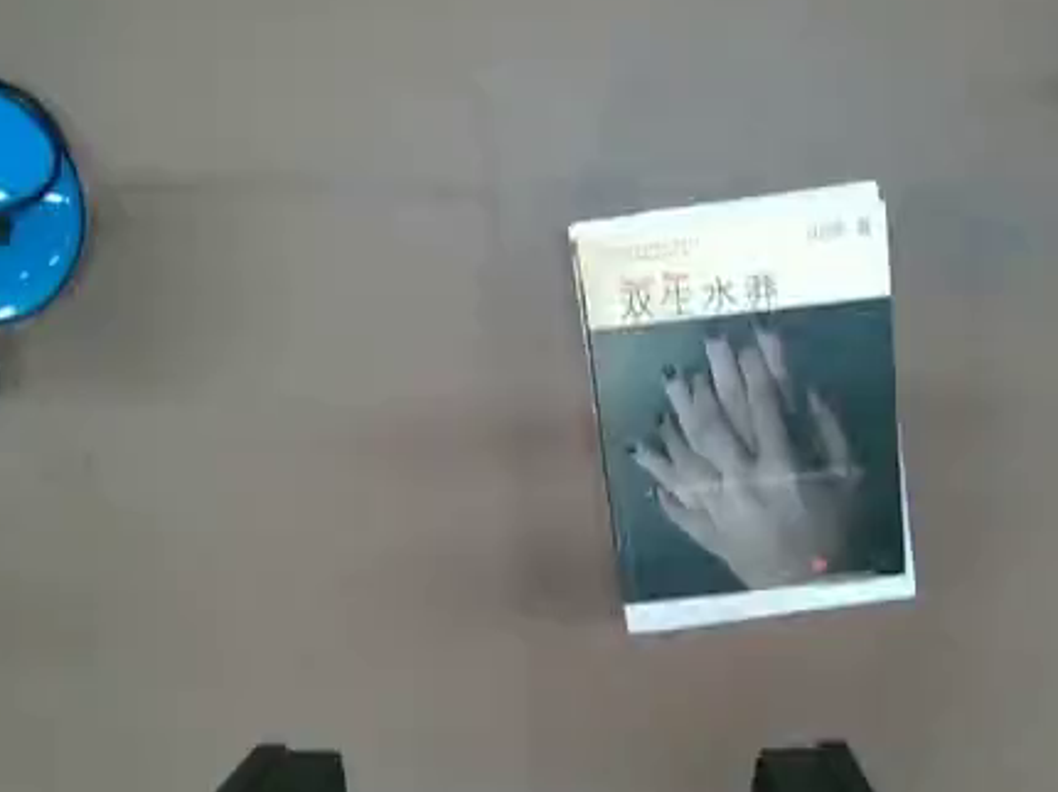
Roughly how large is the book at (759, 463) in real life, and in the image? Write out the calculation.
Real size ≈ 23.4 cm
Endpoints: (724, 203), (780, 613)
Apparent size = √((780 − 724)² + (613 − 203)²) = 414 px
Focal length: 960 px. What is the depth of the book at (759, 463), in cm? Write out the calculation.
Depth = focal length × real size / apparent size = 960 × 23.4 / 414 = 54.3 cm
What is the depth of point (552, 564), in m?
0.603
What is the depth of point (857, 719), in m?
0.624
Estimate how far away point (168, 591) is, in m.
0.606
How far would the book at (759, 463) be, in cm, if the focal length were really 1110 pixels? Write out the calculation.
Depth = focal length × real size / apparent size = 1110 × 23.4 / 414 = 62.7 cm
